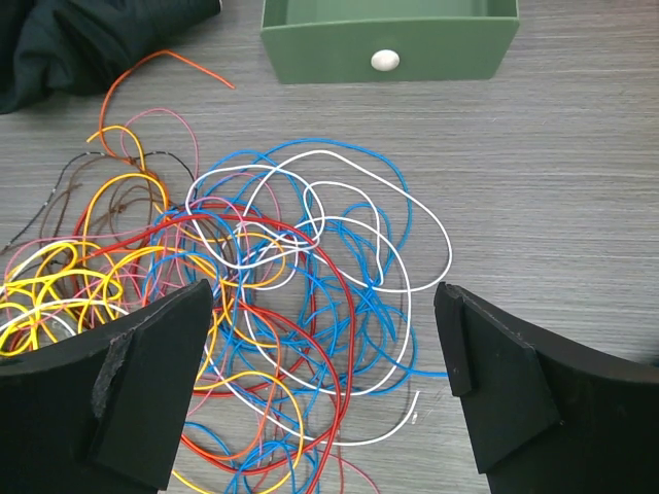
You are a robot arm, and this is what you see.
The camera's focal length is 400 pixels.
What's the camera's distance to the spot at pixel (x=72, y=234), in metres? Reply in plain English. -> The photo places the spot at pixel (x=72, y=234) at a depth of 0.341 meters.
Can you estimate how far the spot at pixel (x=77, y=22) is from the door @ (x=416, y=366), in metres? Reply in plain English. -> This photo doesn't show any door.
How far is the green tray @ (x=309, y=51) from me, looking through this camera, in metres? Reply in plain English. -> Looking through the camera, the green tray @ (x=309, y=51) is about 0.309 meters away.
